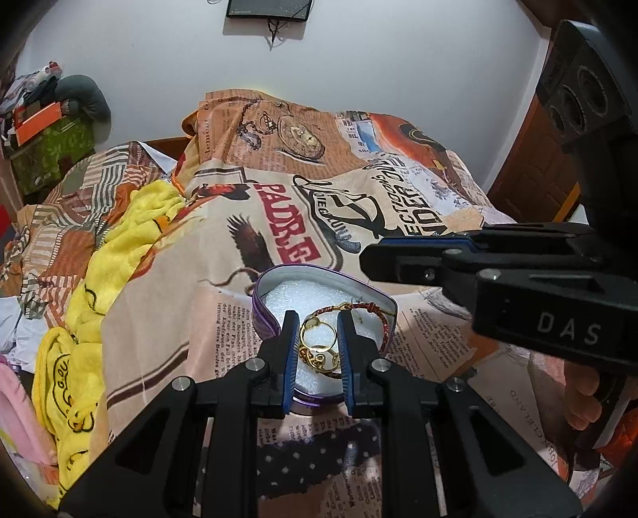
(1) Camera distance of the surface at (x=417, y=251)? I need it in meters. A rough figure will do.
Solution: Approximately 0.10 meters.
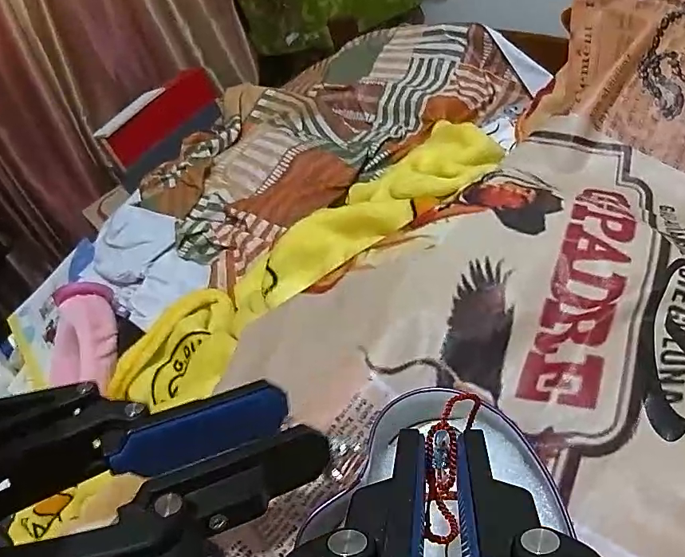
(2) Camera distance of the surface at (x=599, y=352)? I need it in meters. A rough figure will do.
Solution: Approximately 0.20 meters.
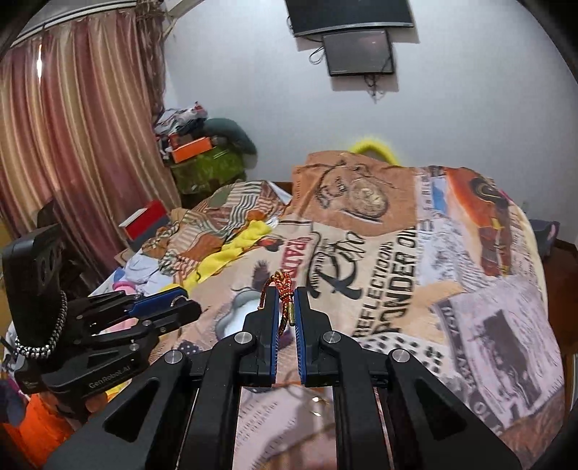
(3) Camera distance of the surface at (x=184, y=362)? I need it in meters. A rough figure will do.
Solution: Approximately 0.06 meters.
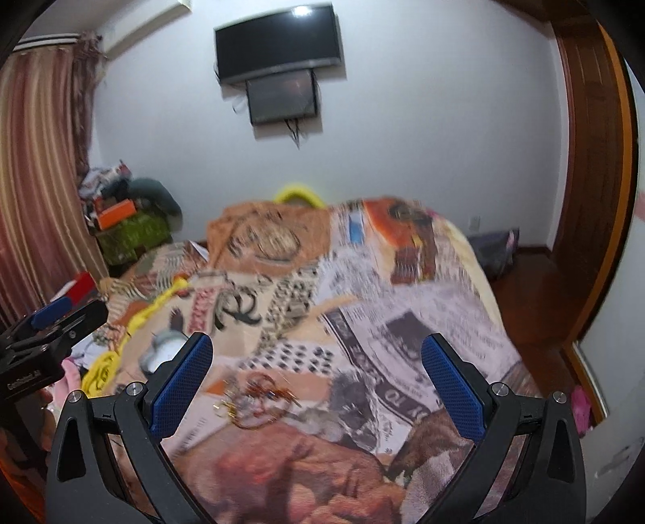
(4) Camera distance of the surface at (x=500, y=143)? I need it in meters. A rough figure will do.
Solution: Approximately 1.15 meters.
